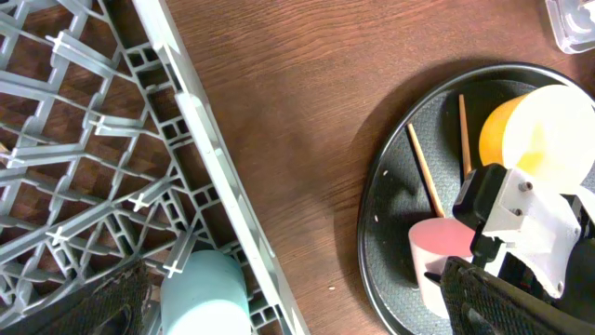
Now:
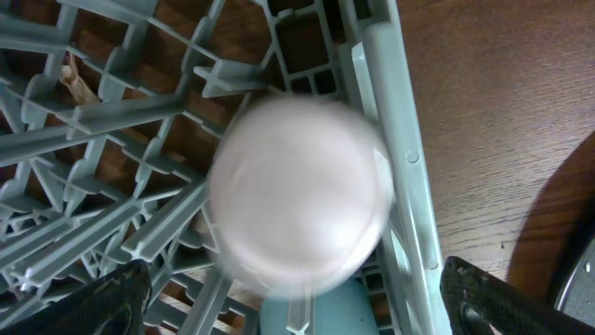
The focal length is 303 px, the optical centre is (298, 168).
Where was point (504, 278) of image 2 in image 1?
[333, 238]
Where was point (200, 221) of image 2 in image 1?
[106, 235]
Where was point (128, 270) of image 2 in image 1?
on the gripper
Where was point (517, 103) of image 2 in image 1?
[308, 126]
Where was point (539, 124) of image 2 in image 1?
[324, 136]
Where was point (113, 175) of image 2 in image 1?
[27, 213]
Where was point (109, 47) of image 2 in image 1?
[23, 117]
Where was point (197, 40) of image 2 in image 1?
[92, 107]
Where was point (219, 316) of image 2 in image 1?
hidden
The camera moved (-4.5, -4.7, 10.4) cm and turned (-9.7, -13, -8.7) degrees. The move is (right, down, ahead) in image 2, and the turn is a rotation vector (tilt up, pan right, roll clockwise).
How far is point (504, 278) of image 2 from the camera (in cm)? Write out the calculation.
In image 1: (333, 238)
Lens distortion: small
Corrected for the turn = (333, 238) rotated by (9.7, 13, 8.7) degrees = (396, 197)
Parallax in x = 396 - 504 = -108 px
Pixels from centre = 396 - 298 = 98 px
Depth = (focal length * move right - pixels from centre * move ahead) / parallax = (303 * (-4.5) - 98 * 10.4) / (-108) = (-1363.5 - 1019.2) / (-108) = -2382.7 / (-108) = 22.1 cm
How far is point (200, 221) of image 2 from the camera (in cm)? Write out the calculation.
In image 1: (106, 235)
Lens distortion: small
Corrected for the turn = (106, 235) rotated by (9.7, 13, 8.7) degrees = (190, 157)
Parallax in y = 157 - 221 = -64 px
Pixels from centre = 157 - 168 = -11 px
Depth = (focal length * move down - pixels from centre * move ahead) / parallax = (303 * (-4.7) - (-11) * 10.4) / (-64) = (-1424.1 - (-114.4)) / (-64) = -1309.7 / (-64) = 20.5 cm
